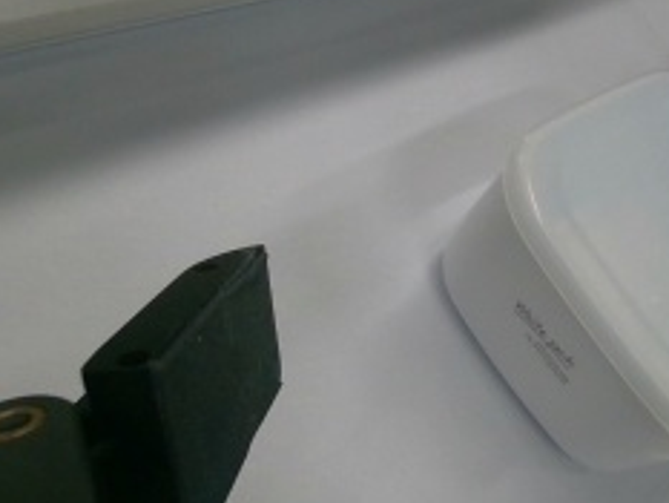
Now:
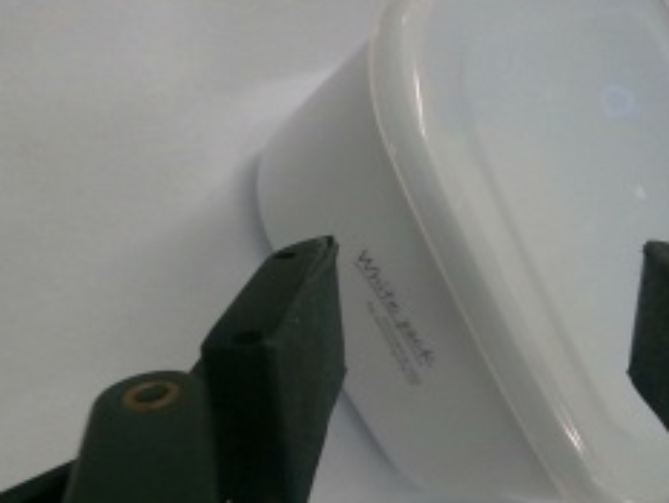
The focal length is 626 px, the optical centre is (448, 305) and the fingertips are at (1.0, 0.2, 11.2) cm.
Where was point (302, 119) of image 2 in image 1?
[469, 225]
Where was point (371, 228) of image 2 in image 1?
[520, 285]
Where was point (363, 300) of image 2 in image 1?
[522, 333]
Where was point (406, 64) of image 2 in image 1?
[530, 185]
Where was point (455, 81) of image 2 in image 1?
[562, 188]
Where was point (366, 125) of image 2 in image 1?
[506, 221]
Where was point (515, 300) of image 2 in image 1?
[621, 311]
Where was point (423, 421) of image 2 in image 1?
[574, 406]
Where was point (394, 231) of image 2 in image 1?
[534, 284]
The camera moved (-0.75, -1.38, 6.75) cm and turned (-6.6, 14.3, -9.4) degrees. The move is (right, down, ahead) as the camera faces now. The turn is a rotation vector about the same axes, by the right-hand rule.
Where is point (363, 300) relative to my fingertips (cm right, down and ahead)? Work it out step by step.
Match in image 1: (522, 333)
Lens distortion: small
Corrected for the turn = (522, 333) rotated by (6.6, -14.3, 9.4) degrees = (366, 260)
Shift in y = 260 - 300 = -40 px
Pixels from centre = 260 - 305 = -45 px
Depth = (focal length * move down - pixels from centre * move ahead) / shift = (626 * (-1.38) - (-45) * 6.75) / (-40) = (-863.88 - (-303.75)) / (-40) = -560.13 / (-40) = 14.0 cm
Right of the camera = (x - centre x) * depth / focal length = (363 - 448) * 14.0 / 626 = -1.9 cm
Down from the camera = (y - centre y) * depth / focal length = (300 - 305) * 14.0 / 626 = -0.1 cm
Offset = (right, down, depth) - fingertips = (-1.9, -0.1, 14.0) - (1.0, 0.2, 11.2) = (-2.9, -0.3, 2.8) cm
Between the fingers? no
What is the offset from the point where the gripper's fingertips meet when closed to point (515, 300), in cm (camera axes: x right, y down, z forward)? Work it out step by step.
Match in image 1: (621, 311)
Lens distortion: small
Corrected for the turn = (621, 311) rotated by (6.6, -14.3, 9.4) degrees = (464, 254)
Shift in x = 464 - 515 = -51 px
Pixels from centre = 464 - 448 = 16 px
Depth = (focal length * move right - pixels from centre * move ahead) / shift = (626 * (-0.75) - 16 * 6.75) / (-51) = (-469.5 - 108) / (-51) = -577.5 / (-51) = 11.3 cm
Right of the camera = (x - centre x) * depth / focal length = (515 - 448) * 11.3 / 626 = 1.2 cm
Down from the camera = (y - centre y) * depth / focal length = (300 - 305) * 11.3 / 626 = -0.1 cm
Offset = (right, down, depth) - fingertips = (1.2, -0.1, 11.3) - (1.0, 0.2, 11.2) = (0.2, -0.3, 0.1) cm
Between the fingers? yes
